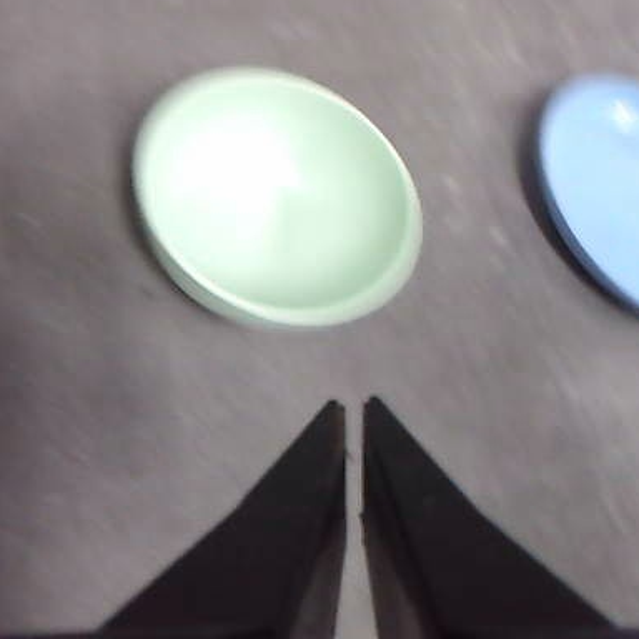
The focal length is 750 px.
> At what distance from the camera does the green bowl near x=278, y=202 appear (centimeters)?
40.4
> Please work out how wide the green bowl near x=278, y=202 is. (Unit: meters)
0.139
